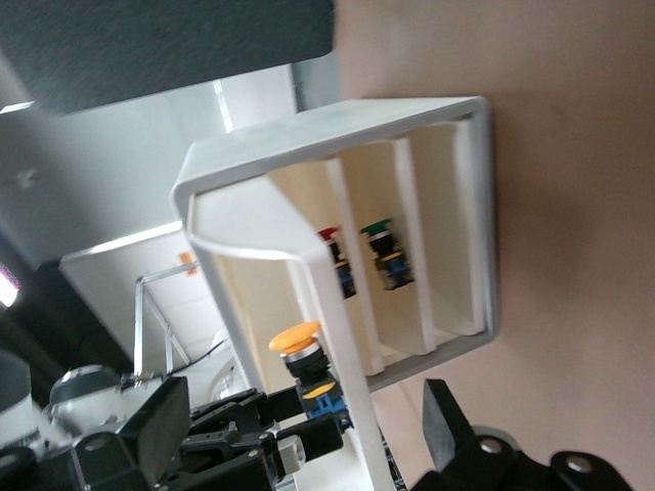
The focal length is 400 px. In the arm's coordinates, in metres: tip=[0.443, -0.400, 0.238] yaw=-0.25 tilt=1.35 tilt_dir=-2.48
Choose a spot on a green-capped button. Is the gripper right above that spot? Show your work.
Green-capped button: at (377, 228)
Spot straight below the gripper: right of the picture
Offset right in the picture ≈ -0.192 m
Offset up in the picture ≈ -0.182 m
Picture right, in the arm's axes = (cos(yaw), sin(yaw)) = (cos(-0.25), sin(-0.25)) = (0.969, -0.247)
Picture up, in the arm's axes = (-sin(yaw), cos(yaw)) = (0.247, 0.969)
Move = offset right × picture right + offset up × picture up = -0.192 × (0.969, -0.247) + (-0.182) × (0.247, 0.969) = (-0.231, -0.129) m
New position = tip + move = (0.443, -0.400) + (-0.231, -0.129) = (0.212, -0.529) m
Distance to move = √((-0.231)² + (-0.129)²) = 0.265 m
Lined up (within 0.02 m)? 0.265 ≥ 0.02, so no
